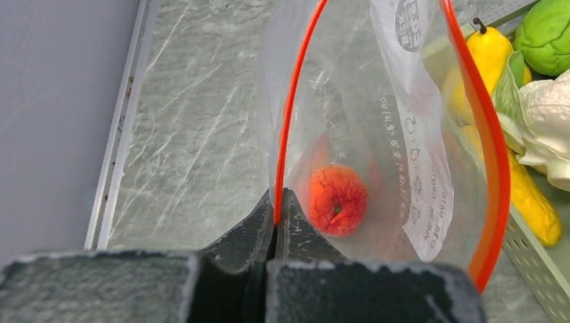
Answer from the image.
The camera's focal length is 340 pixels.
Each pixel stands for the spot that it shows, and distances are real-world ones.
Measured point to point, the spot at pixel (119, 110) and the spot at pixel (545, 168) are 47.7cm apart.
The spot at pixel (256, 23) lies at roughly 43.0cm from the camera.
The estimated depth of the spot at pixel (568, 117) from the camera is 22.8cm.
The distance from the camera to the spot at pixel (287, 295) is 3.2cm.
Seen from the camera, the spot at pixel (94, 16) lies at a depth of 44.4cm.
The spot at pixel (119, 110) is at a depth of 46.2cm.
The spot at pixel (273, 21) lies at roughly 41.9cm from the camera.
